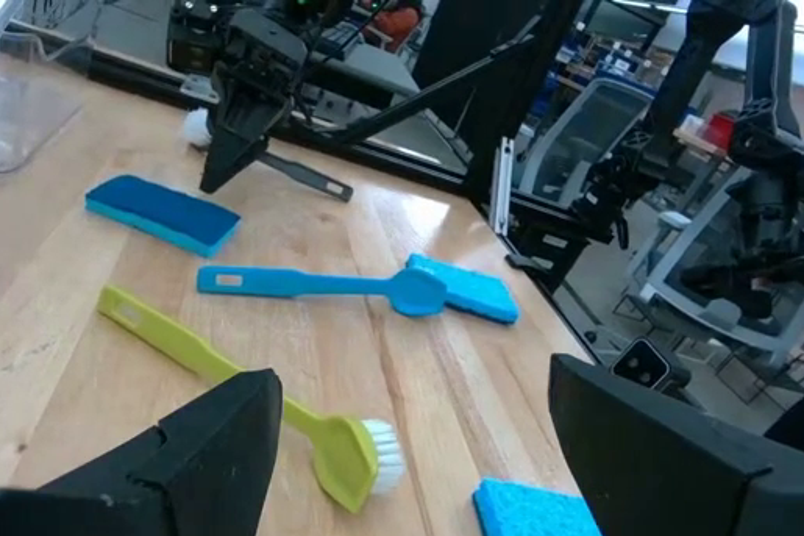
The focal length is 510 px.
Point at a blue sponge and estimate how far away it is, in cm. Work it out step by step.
Location: (177, 217)
Endpoints: (100, 186), (228, 238)
Span in the image = √((228 − 100)² + (238 − 186)²) = 138 px
Actual span ≈ 10.9 cm
Distance = focal length × actual span / span in the image = 510 × 10.9 / 138 = 40.3 cm
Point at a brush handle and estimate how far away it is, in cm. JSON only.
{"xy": [231, 280], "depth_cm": 35.8}
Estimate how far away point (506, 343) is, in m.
0.449
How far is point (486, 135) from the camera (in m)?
0.744
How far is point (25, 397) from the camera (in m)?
0.234
